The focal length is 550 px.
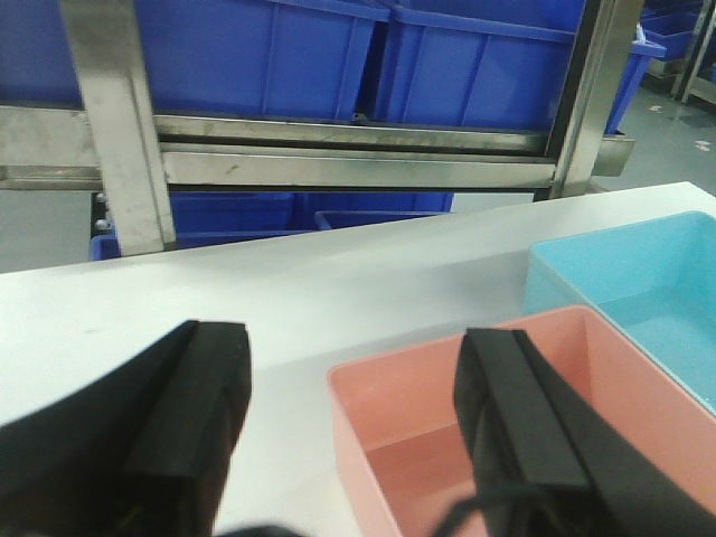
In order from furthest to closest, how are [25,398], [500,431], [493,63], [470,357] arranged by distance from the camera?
[493,63]
[25,398]
[470,357]
[500,431]

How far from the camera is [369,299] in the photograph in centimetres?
58.7

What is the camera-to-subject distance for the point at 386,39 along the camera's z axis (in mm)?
714

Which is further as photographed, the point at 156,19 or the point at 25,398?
the point at 156,19

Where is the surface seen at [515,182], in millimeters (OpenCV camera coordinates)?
(246, -87, 802)

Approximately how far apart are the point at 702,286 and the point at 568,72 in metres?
0.326

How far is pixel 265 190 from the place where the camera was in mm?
687

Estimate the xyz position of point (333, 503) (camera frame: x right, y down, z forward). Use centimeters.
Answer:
(-0.8, 18.6, 39.5)

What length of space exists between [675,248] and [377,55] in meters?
0.428

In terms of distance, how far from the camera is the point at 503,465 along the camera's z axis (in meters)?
0.084

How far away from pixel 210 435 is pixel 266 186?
1.972ft

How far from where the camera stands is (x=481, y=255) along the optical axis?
671mm

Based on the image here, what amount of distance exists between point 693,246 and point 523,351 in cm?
61.0

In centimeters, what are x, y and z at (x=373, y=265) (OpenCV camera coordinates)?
(3.3, 2.6, 63.7)

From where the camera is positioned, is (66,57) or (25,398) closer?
(25,398)

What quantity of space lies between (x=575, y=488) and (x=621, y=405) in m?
0.408

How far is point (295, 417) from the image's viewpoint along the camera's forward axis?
455 millimetres

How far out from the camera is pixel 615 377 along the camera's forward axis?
1.405 ft

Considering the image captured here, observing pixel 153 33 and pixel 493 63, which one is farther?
pixel 493 63

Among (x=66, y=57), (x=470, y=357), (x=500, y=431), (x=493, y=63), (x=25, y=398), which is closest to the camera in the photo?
(x=500, y=431)

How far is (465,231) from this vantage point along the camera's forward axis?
2.356 feet

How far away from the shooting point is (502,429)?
0.285 ft

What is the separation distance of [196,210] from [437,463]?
2.804 feet
